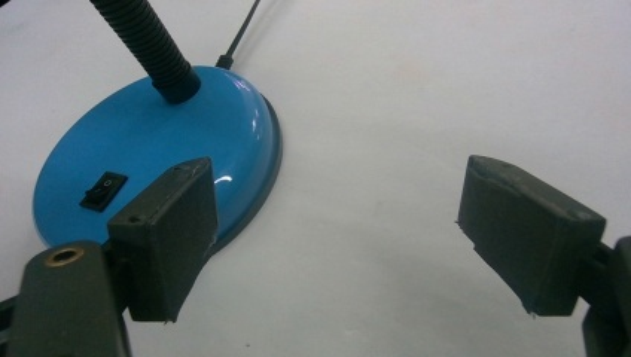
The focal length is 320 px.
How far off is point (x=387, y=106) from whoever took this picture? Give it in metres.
0.19 metres

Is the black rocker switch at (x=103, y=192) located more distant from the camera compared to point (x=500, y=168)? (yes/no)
yes

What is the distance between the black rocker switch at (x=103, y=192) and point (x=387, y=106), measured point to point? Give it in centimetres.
16 centimetres

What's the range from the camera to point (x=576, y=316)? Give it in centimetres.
11 centimetres

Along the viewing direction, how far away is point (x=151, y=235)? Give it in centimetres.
7 centimetres

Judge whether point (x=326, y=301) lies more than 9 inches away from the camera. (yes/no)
no

